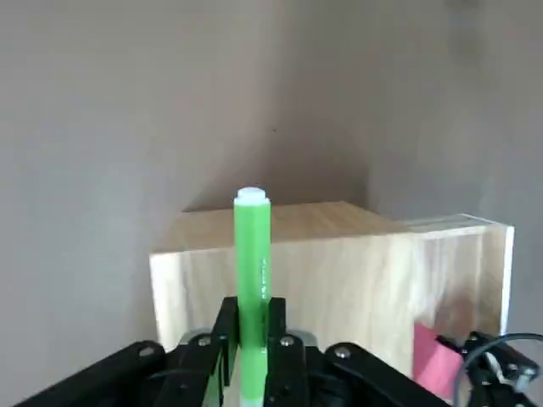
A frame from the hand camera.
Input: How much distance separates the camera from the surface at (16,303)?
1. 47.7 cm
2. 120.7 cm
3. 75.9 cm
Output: 1. 47.7 cm
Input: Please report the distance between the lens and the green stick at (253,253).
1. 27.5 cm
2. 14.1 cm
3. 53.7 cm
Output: 2. 14.1 cm
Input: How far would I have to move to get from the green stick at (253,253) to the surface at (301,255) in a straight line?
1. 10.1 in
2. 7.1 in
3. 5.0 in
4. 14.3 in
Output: 2. 7.1 in
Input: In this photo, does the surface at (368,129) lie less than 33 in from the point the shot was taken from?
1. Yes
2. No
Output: 1. Yes
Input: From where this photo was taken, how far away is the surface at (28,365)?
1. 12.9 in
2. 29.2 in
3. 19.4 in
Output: 3. 19.4 in
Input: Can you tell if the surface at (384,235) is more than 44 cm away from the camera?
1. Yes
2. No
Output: 2. No
